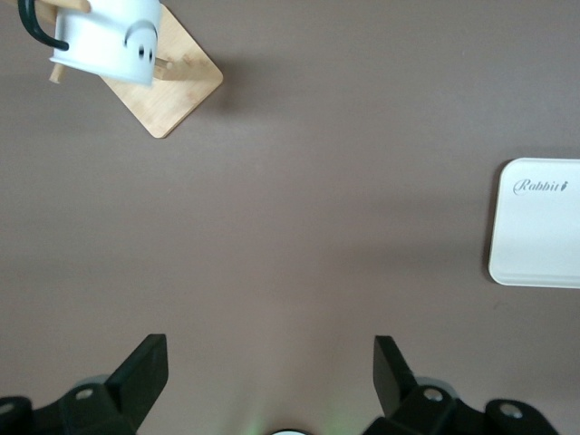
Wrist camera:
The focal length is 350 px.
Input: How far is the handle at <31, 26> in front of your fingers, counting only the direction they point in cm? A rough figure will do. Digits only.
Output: 14
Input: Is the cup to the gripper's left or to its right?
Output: left
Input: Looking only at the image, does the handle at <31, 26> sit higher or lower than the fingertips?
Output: higher
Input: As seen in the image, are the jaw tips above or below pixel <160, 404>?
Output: above
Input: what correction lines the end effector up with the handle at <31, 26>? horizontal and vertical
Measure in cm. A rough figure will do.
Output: 21 to the left, 21 up
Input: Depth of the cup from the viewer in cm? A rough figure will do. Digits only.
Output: 31
